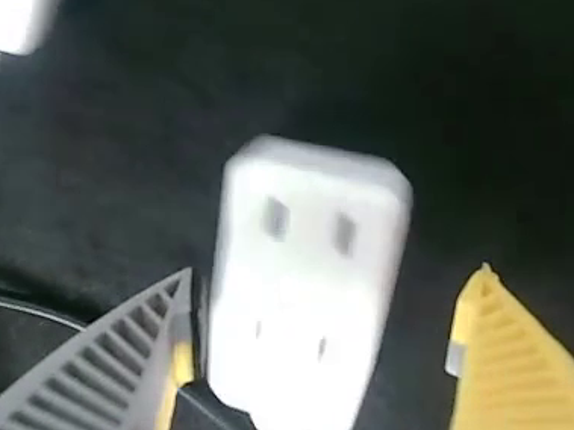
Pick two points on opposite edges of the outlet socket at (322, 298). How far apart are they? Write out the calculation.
Physical span ~ 3.3 cm
Endpoints: (213, 278), (388, 311)
Span in pixels = sqrt((388 - 213)**2 + (311 - 278)**2) = 178 px
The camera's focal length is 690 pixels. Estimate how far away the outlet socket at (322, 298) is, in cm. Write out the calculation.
Distance from the camera = focal length * physical span / span in pixels = 690 * 3.3 / 178 = 12.8 cm
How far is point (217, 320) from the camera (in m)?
0.133
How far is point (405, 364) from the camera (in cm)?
14.6
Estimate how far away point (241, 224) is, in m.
0.126
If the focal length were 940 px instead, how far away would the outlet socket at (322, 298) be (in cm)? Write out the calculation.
Distance from the camera = focal length * physical span / span in pixels = 940 * 3.3 / 178 = 17.4 cm
